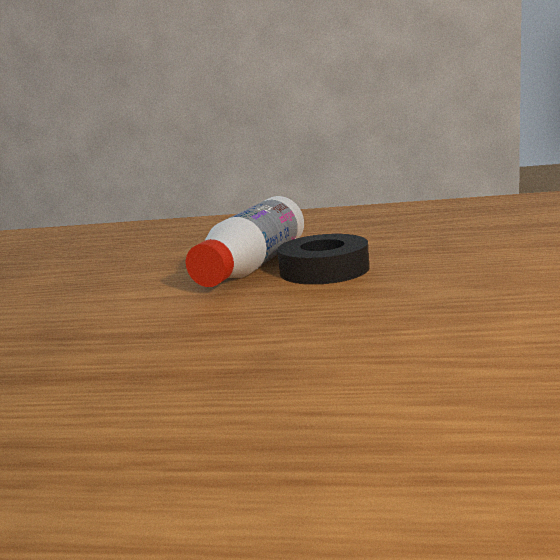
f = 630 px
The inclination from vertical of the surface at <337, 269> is 0 deg.
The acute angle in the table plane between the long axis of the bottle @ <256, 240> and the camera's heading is 25 deg.
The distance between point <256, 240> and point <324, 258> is 5.4 centimeters.
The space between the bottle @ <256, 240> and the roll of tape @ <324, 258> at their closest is 0.6 centimeters.
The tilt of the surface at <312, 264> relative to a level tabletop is 90 deg.
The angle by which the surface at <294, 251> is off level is 0 deg.
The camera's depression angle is 17 deg.
